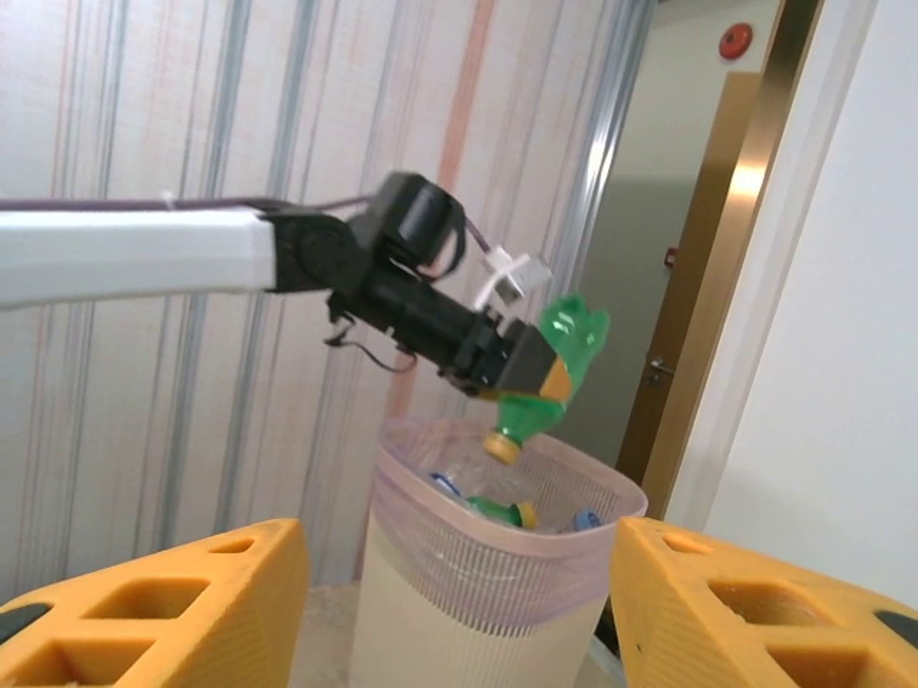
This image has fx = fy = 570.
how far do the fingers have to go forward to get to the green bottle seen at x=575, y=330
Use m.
0.380m
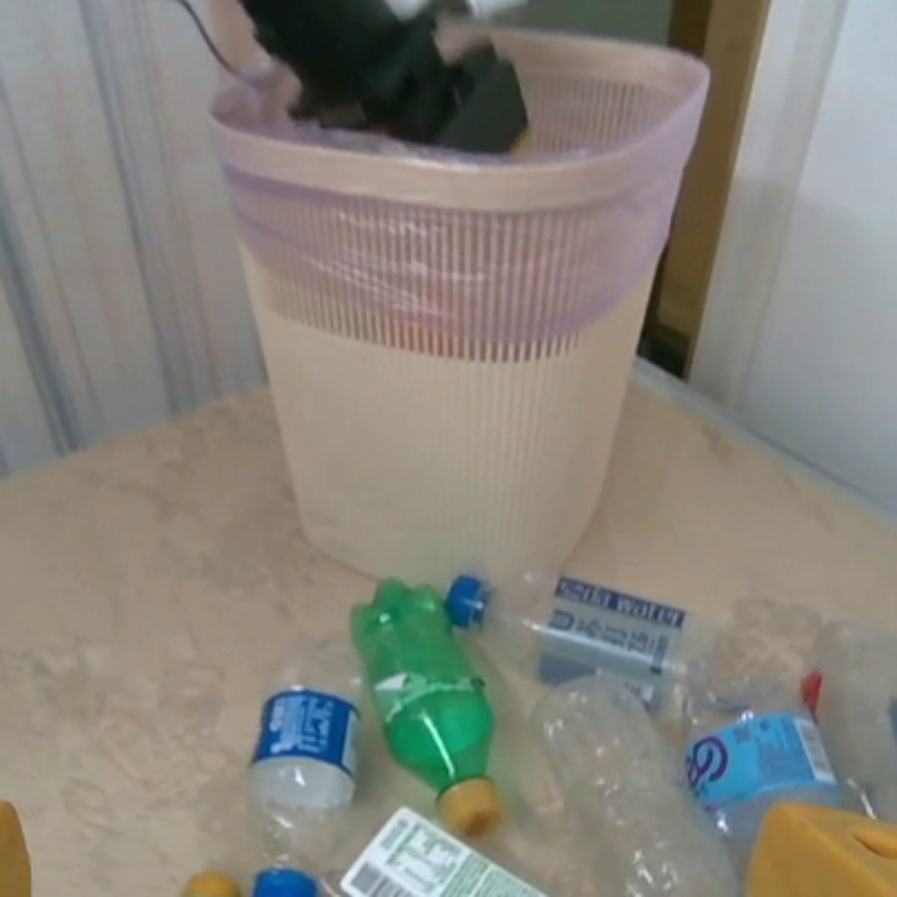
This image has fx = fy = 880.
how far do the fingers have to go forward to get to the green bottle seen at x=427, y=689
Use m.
0.313m
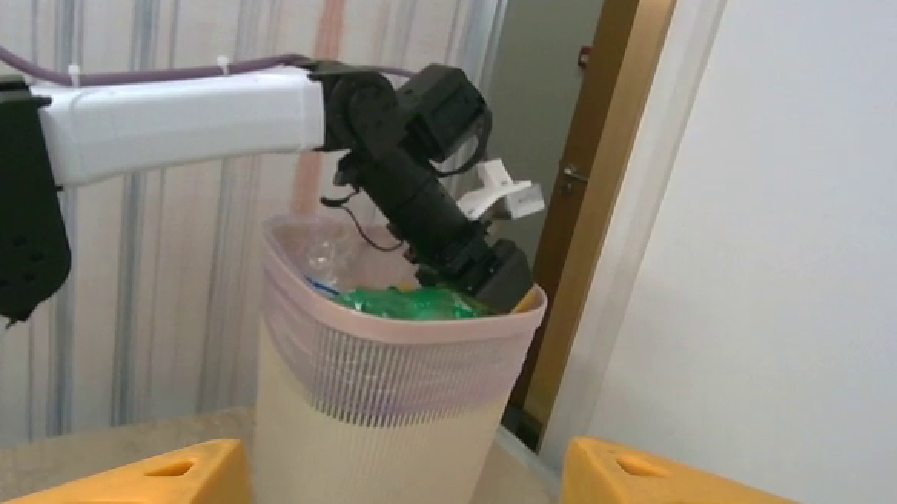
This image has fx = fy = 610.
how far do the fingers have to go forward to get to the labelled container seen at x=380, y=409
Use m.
0.322m
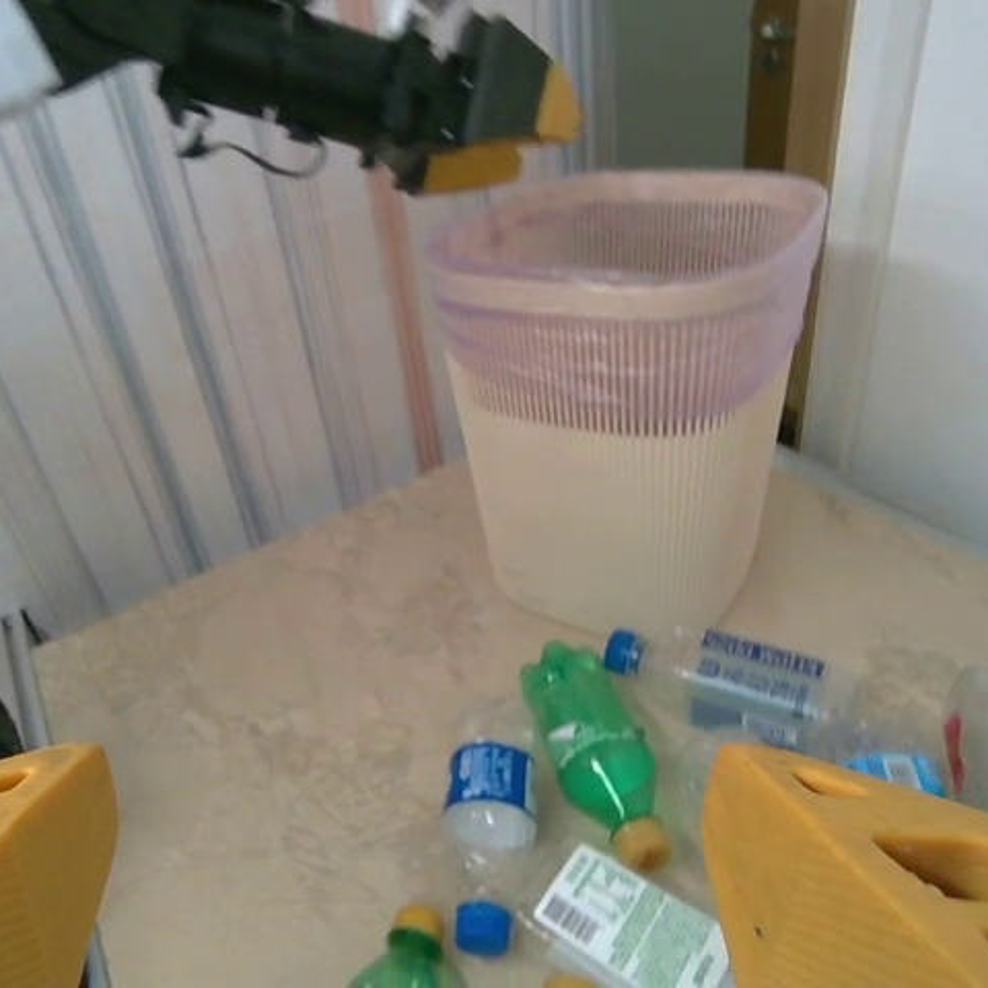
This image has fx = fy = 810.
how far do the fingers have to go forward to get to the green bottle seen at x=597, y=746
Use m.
0.305m
